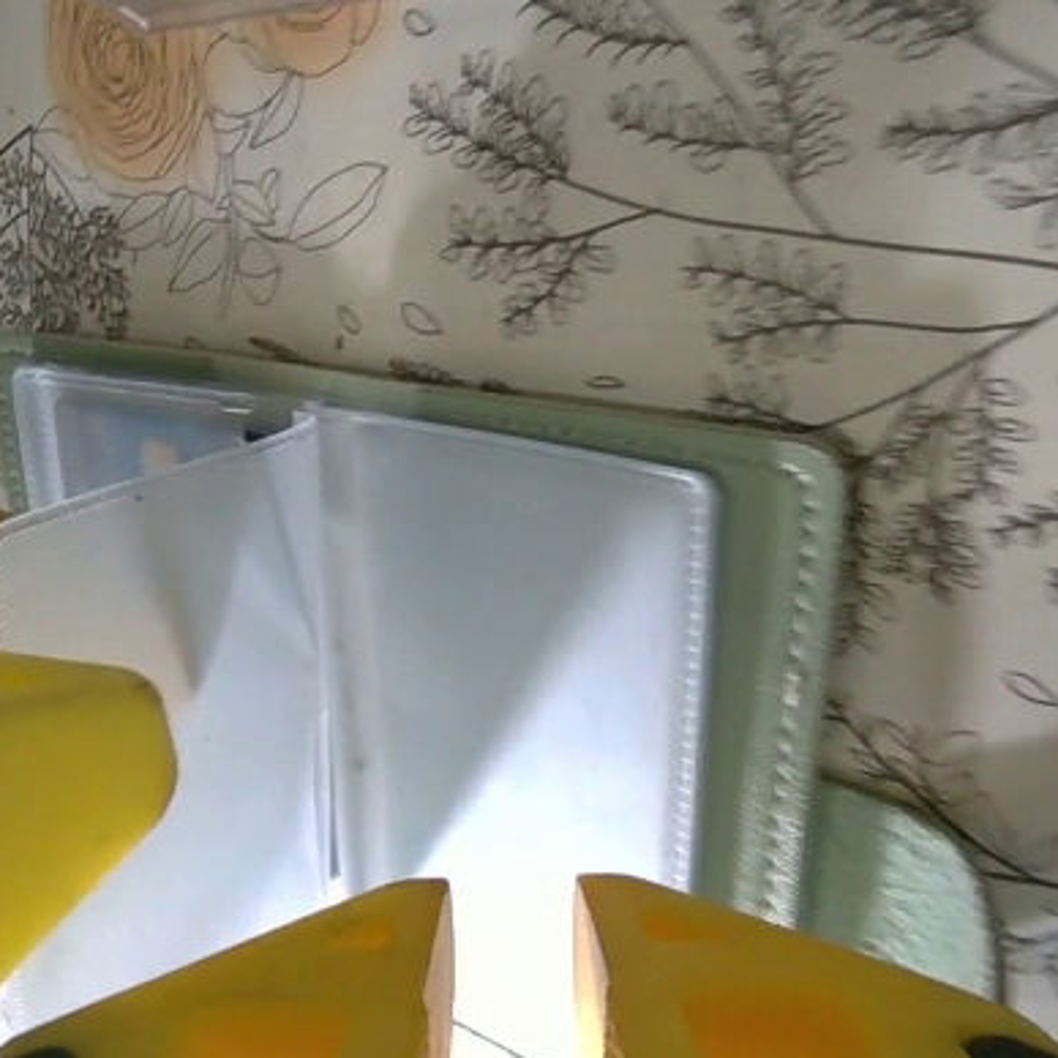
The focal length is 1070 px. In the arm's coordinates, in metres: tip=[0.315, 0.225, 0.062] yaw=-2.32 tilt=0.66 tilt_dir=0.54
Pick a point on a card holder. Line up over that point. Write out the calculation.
Card holder: at (522, 609)
Where the gripper would land: (742, 728)
Offset right in the image ≈ -0.031 m
Offset up in the image ≈ 0.010 m
Image right, in the arm's axes = (cos(yaw), sin(yaw)) = (cos(-2.32), sin(-2.32)) = (-0.681, -0.732)
Image up, in the arm's axes = (-sin(yaw), cos(yaw)) = (0.732, -0.681)
Move = offset right × image right + offset up × image up = -0.031 × (-0.681, -0.732) + 0.010 × (0.732, -0.681) = (0.028, 0.016) m
Target = tip + move = (0.315, 0.225) + (0.028, 0.016) = (0.343, 0.241) m
Distance to move = √(0.028² + 0.016²) = 0.032 m
Already lined up (within 0.02 m)? 0.032 ≥ 0.02, so no
